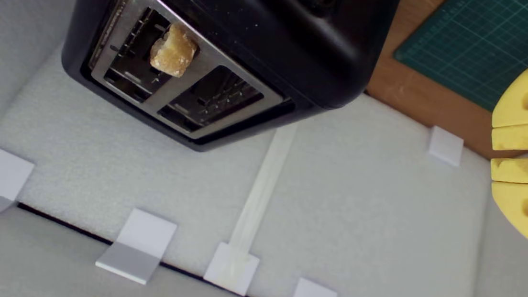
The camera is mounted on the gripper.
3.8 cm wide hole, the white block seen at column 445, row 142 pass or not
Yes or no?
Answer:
No.
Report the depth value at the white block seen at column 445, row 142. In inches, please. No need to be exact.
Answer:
31 in.
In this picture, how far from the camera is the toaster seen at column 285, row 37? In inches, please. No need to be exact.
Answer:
11 in.
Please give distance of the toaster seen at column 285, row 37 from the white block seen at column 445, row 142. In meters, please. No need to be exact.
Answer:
0.60 m.
